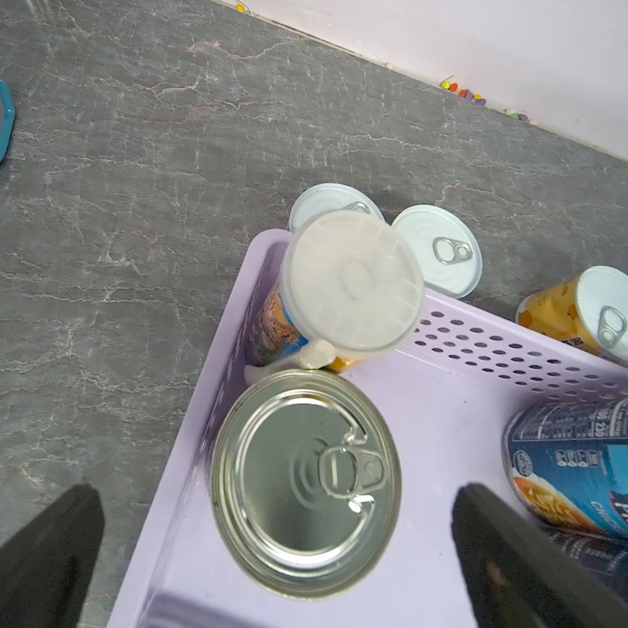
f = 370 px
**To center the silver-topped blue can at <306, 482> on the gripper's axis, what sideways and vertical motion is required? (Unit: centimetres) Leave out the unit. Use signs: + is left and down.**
(-1.4, 4.3)

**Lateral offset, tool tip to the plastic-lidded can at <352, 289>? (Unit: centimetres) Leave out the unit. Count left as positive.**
-3.5

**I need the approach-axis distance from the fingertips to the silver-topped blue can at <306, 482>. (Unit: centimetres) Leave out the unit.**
3.9

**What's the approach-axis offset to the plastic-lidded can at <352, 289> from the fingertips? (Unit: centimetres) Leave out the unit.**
8.1

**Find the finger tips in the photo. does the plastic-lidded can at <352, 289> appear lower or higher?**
higher

